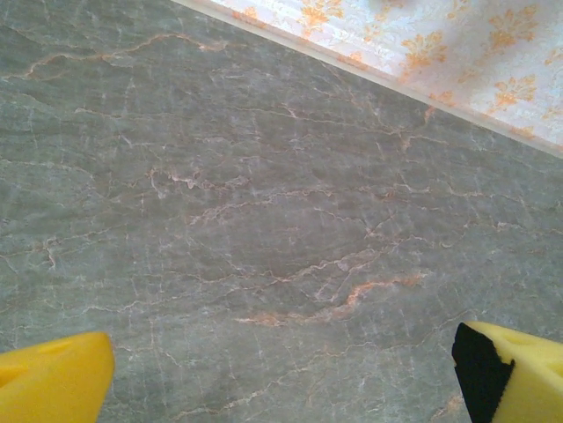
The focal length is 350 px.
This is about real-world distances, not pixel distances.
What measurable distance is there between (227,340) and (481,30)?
434 millimetres

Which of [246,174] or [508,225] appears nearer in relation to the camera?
[246,174]

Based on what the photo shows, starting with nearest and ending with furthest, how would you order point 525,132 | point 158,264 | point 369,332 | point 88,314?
1. point 88,314
2. point 158,264
3. point 369,332
4. point 525,132

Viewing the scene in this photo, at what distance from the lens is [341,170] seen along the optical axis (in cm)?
34.4

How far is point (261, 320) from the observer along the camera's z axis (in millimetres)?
253

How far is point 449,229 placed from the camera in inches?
14.02

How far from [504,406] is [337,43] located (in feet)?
1.45

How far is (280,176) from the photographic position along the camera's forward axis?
1.037 feet

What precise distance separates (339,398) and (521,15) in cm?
43.7

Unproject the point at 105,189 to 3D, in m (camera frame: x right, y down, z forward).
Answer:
(-0.129, -0.017, 0.259)

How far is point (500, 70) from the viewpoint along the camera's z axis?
435 mm

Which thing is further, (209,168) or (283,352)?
(209,168)

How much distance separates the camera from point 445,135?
427mm

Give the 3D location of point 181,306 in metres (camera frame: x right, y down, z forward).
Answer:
(-0.066, 0.065, 0.240)

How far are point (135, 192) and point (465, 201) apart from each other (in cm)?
34.1

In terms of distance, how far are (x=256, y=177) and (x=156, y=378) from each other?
17.3cm

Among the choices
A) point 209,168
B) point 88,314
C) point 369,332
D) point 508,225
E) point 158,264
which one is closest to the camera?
point 88,314

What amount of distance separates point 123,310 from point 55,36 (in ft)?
0.83

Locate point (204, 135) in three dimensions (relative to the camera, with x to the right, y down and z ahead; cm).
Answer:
(-6.5, -6.9, 31.0)

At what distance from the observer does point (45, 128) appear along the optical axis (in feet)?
0.87

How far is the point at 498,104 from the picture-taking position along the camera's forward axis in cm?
47.8

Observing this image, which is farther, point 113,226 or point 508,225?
point 508,225

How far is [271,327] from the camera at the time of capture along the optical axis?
253mm
